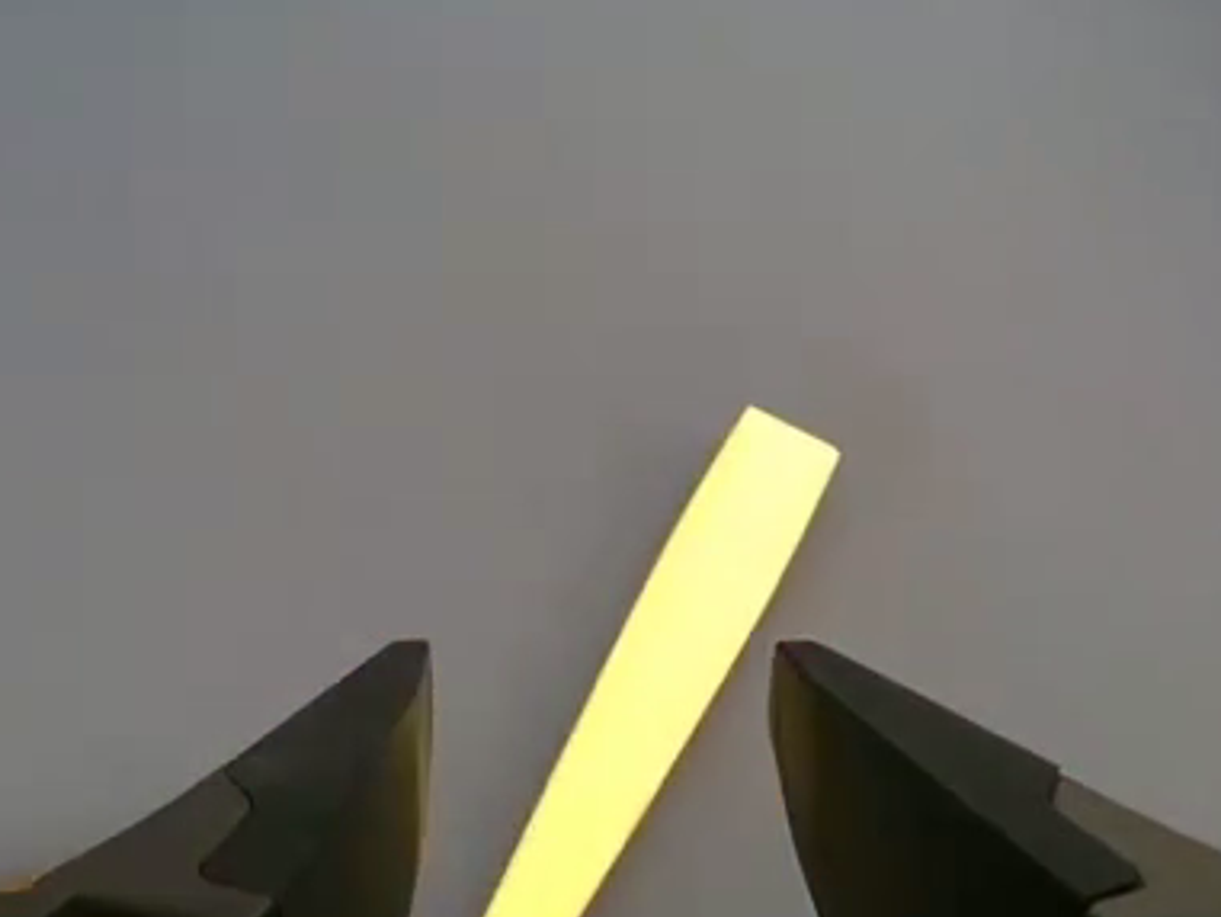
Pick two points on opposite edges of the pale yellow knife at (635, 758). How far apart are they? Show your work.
Actual size ≈ 1.7 cm
Endpoints: (576, 727), (669, 777)
Size in pixels = √((669 − 576)² + (777 − 727)²) = 106 px
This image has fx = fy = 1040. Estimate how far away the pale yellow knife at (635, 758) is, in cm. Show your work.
Distance from the camera = focal length × actual size / size in pixels = 1040 × 1.7 / 106 = 16.7 cm
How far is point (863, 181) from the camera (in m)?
0.22
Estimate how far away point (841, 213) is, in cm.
21.5
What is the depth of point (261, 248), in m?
0.22
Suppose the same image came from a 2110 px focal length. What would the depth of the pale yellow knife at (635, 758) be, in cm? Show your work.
Distance from the camera = focal length × actual size / size in pixels = 2110 × 1.7 / 106 = 33.8 cm
